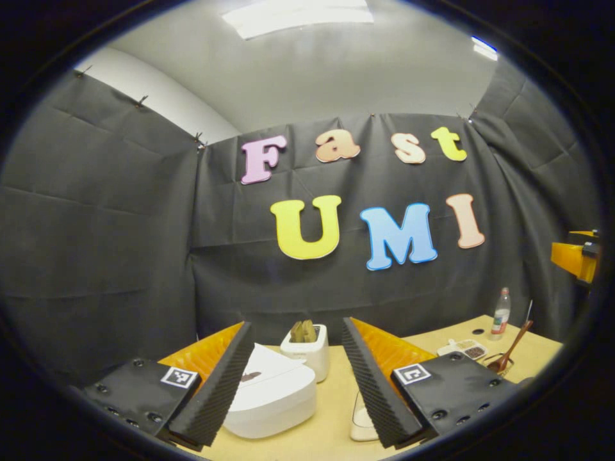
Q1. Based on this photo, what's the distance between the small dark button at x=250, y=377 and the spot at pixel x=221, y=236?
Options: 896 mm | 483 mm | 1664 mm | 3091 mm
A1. 896 mm

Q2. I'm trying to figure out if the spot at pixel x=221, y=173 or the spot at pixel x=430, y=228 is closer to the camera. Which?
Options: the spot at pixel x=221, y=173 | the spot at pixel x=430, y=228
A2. the spot at pixel x=430, y=228

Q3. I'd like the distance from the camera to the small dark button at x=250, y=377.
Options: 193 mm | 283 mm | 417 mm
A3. 283 mm

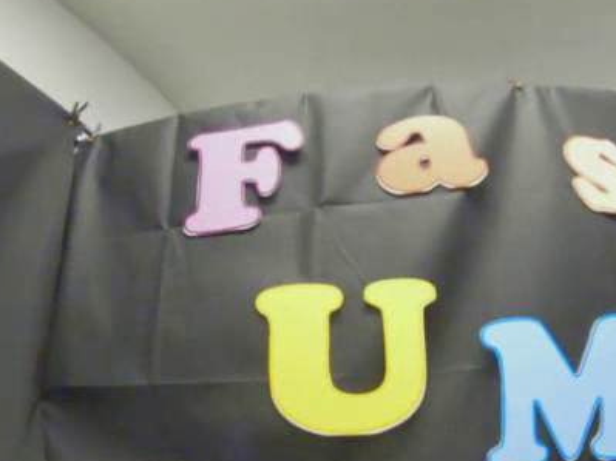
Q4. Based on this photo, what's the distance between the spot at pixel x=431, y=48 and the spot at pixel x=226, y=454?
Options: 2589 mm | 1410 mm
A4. 2589 mm

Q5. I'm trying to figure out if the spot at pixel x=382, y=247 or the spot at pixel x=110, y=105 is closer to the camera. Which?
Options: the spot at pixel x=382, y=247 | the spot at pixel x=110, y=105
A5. the spot at pixel x=382, y=247

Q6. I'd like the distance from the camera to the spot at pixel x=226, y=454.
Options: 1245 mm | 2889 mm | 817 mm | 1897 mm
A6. 817 mm

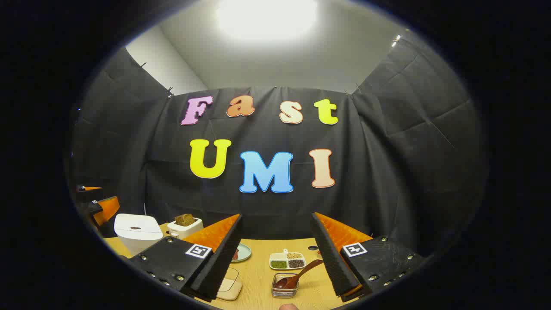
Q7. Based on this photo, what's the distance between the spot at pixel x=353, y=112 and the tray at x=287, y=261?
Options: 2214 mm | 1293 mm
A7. 1293 mm

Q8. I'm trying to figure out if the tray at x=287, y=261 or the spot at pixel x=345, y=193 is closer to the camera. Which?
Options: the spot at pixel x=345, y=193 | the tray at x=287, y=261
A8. the tray at x=287, y=261

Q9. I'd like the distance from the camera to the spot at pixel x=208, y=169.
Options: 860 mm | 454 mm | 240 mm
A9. 860 mm

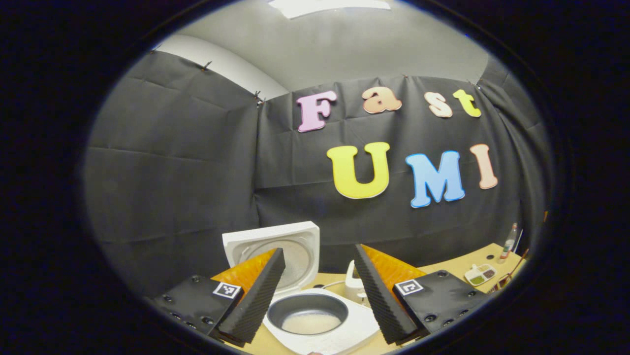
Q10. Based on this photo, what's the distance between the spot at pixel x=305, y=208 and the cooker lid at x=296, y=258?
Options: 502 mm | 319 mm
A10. 502 mm

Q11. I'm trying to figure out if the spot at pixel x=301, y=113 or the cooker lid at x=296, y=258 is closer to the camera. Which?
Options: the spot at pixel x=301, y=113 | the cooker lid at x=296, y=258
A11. the cooker lid at x=296, y=258

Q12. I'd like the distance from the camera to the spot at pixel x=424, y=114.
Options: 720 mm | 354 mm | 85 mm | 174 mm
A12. 720 mm

